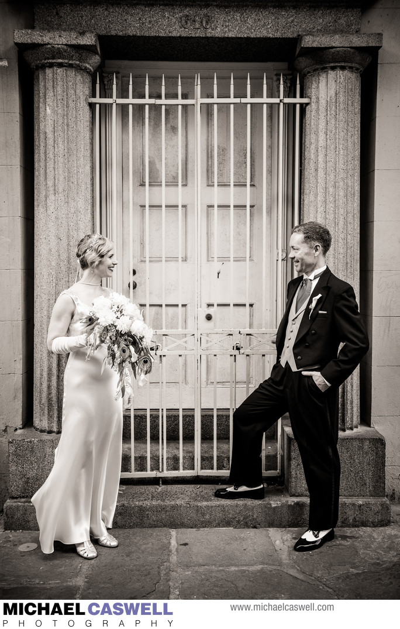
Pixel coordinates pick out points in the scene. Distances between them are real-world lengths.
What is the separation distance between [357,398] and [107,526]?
84.4 inches

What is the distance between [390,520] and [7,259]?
11.8ft

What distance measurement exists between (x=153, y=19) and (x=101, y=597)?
4096 mm

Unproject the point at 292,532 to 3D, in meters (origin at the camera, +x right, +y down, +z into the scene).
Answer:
(0.68, 1.61, 4.42)

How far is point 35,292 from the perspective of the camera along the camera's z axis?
467cm

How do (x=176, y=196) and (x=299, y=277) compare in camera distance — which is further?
(x=176, y=196)

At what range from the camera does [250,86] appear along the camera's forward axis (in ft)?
16.9

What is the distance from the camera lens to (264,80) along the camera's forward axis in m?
4.62

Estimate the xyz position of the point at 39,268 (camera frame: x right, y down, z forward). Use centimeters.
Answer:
(-124, -35, 464)

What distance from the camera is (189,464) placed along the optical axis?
493cm

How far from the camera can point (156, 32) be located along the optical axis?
4656 mm

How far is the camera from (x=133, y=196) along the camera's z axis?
5180 millimetres

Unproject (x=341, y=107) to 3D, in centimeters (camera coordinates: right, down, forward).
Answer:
(109, -160, 464)

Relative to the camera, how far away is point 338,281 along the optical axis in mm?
4082

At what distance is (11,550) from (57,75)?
11.4 feet

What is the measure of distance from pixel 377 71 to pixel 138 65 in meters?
1.98

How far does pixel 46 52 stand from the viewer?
4.51m

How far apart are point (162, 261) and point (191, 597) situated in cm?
239

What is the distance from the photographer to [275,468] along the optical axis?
196 inches
